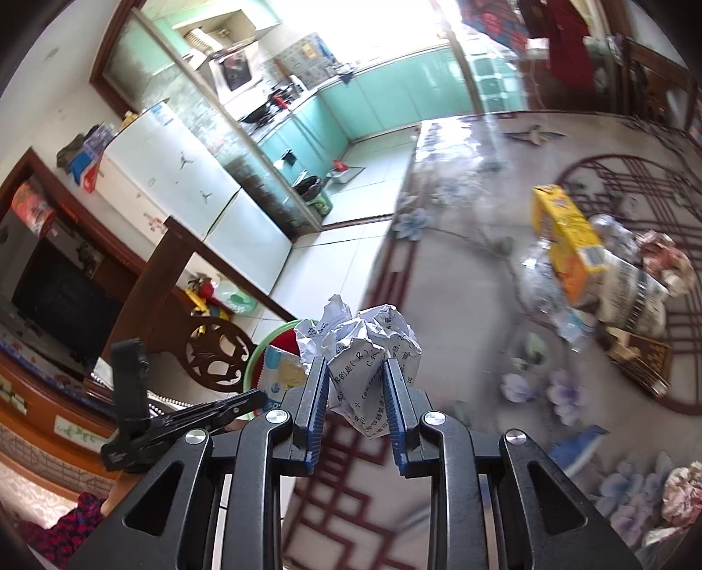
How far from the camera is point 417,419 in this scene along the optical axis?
0.249ft

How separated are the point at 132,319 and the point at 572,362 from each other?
68.6 centimetres

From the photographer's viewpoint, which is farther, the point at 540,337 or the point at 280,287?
the point at 280,287

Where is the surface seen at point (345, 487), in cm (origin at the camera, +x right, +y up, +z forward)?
(-0.7, -19.8, 22.9)

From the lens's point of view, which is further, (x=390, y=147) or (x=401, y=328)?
(x=390, y=147)

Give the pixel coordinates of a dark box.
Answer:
(645,355)

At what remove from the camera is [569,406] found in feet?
0.556

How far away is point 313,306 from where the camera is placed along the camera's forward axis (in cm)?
152.1

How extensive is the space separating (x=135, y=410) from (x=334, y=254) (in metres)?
1.574

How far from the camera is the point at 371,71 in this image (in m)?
1.830

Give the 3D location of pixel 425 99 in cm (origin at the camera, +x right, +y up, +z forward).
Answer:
(67.5, 181.0, 194.9)

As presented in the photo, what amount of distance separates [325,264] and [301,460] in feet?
5.351

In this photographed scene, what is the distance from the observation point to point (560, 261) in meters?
0.222

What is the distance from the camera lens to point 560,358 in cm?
19.6

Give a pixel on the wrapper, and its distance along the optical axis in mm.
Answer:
(283, 373), 271 mm

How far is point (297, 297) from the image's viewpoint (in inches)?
64.46

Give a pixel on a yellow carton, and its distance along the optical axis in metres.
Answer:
(566, 237), 0.197 metres

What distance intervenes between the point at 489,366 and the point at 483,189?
27.3 centimetres

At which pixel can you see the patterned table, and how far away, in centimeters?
(461,272), 30.5 centimeters

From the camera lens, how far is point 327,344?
131 mm

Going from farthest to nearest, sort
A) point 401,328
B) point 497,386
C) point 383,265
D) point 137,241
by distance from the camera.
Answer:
point 137,241 > point 383,265 > point 497,386 > point 401,328
